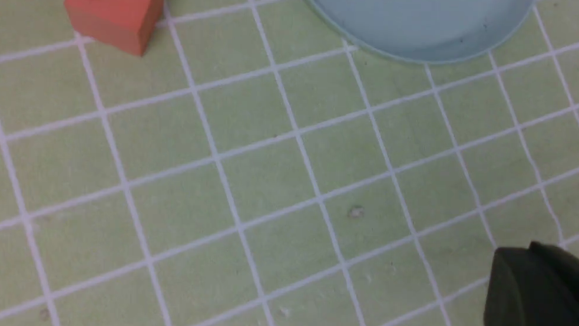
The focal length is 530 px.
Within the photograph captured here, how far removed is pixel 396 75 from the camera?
0.327m

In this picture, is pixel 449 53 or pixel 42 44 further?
pixel 449 53

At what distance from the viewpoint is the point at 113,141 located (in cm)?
28.3

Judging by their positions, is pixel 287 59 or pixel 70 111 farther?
pixel 287 59

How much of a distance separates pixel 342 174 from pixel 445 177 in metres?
0.067

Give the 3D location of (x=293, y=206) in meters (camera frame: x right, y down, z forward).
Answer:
(0.002, 0.024, 0.298)

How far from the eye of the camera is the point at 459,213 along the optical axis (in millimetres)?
320

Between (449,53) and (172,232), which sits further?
(449,53)

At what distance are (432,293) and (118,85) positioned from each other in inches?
8.28

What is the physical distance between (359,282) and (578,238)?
15.3 cm

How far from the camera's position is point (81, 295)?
0.878 feet

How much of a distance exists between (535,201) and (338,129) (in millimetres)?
138

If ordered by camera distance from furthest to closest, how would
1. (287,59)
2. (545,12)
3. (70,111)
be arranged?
(545,12)
(287,59)
(70,111)

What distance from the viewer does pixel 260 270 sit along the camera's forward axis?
0.946 ft

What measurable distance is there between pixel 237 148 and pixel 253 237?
0.162 feet

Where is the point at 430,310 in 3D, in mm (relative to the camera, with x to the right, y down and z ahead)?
(82, 85, 305)

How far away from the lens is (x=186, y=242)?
282mm

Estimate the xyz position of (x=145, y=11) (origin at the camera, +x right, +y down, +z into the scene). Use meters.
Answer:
(-0.070, -0.074, 0.263)

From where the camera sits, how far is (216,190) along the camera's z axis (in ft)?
0.953

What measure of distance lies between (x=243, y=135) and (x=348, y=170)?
2.53 inches

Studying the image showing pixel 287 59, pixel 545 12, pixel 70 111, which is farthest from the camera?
pixel 545 12

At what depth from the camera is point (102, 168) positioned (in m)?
0.280

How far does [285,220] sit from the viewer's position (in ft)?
0.971
